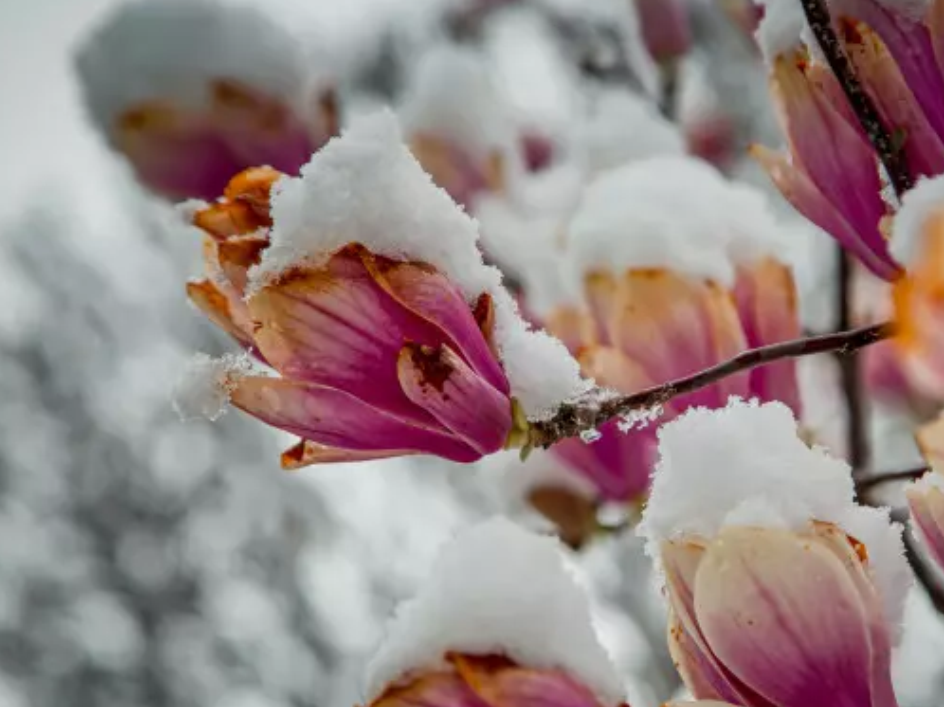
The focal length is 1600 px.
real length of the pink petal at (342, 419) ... 62 millimetres
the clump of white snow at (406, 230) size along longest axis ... 88 millimetres
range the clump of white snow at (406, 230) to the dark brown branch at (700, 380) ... 80 millimetres
